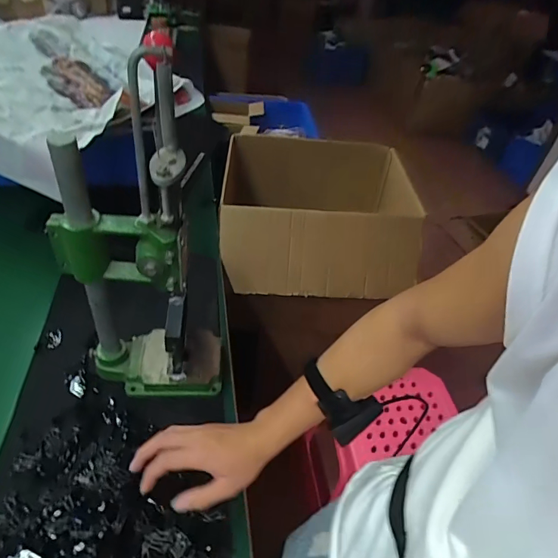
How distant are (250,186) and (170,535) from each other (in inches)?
42.59

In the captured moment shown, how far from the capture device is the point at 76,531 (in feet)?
1.49

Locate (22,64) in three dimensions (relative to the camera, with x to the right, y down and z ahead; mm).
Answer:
(-532, -446, 852)

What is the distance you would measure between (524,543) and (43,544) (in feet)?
1.53

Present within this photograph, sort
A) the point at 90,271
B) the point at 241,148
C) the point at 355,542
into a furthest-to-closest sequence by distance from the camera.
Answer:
the point at 241,148 > the point at 90,271 > the point at 355,542

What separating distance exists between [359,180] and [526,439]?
50.48 inches

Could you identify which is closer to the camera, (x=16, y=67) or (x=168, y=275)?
(x=168, y=275)

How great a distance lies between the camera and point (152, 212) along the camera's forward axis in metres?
0.49

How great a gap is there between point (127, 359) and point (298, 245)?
1.432 ft

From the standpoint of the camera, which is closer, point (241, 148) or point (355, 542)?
point (355, 542)

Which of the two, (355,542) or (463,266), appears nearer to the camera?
(463,266)

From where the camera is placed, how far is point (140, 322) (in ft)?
2.85

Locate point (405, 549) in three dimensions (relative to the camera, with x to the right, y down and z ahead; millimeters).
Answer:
(116, 248, 382)

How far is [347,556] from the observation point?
0.46 metres

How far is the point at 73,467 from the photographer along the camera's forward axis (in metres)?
0.53

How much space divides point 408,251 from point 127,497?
28.33 inches

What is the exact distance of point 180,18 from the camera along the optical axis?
6.866 ft

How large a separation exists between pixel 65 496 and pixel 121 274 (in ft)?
0.89

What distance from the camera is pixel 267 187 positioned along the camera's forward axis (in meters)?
1.39

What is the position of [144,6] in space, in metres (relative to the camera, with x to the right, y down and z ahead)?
(-0.663, -1.346, 2.030)

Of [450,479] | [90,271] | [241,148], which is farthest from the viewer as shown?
[241,148]

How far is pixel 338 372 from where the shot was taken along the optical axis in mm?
461

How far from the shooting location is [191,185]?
43.34 inches
